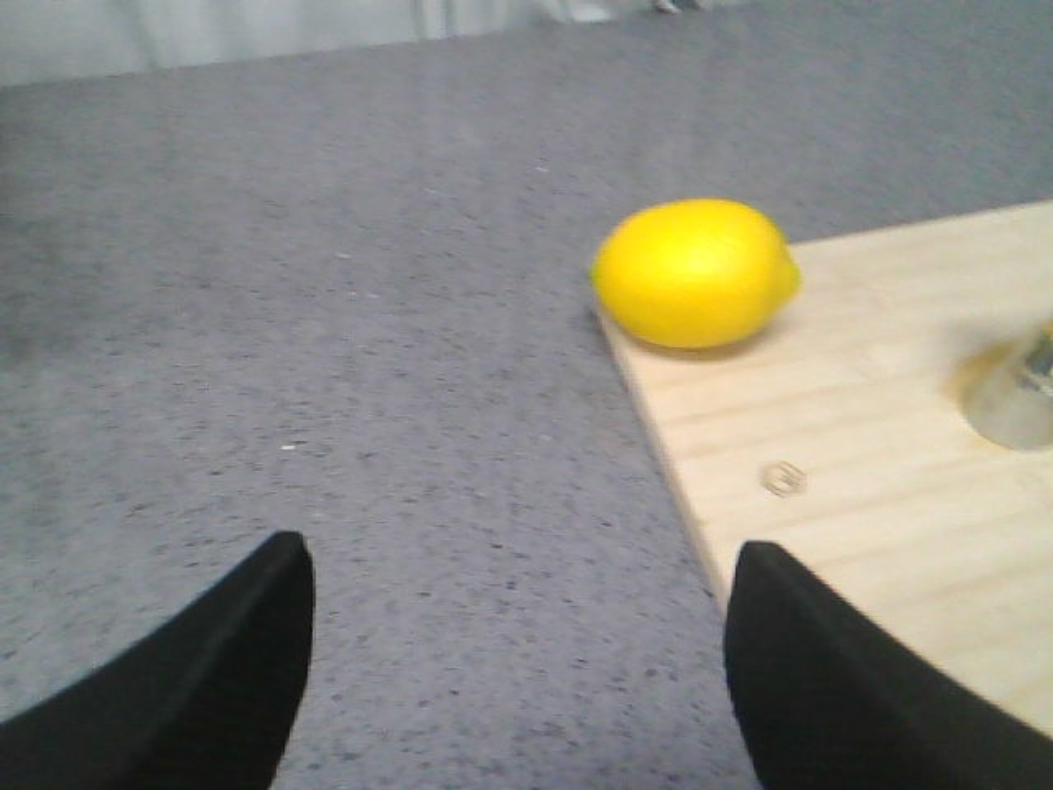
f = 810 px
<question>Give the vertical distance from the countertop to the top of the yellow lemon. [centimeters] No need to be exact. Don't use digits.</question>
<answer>eight centimetres</answer>
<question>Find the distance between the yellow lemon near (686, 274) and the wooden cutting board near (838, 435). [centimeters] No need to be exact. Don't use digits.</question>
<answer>nine centimetres</answer>
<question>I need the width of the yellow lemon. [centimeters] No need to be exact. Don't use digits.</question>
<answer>eight centimetres</answer>
